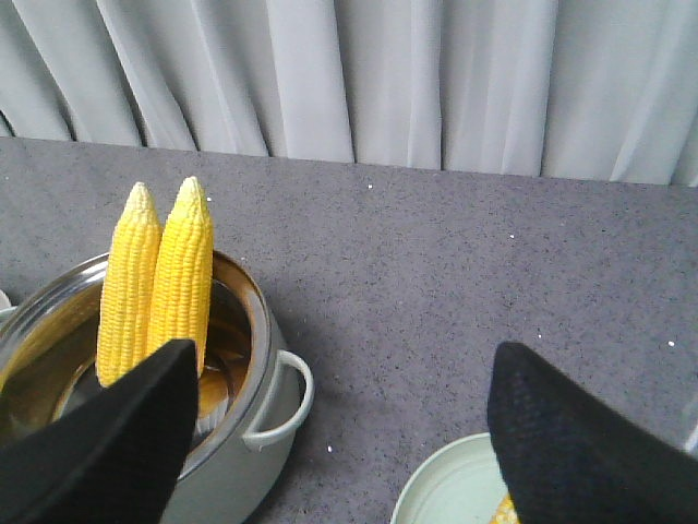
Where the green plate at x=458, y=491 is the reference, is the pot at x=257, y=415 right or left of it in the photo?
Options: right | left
left

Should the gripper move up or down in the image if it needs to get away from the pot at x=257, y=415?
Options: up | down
up

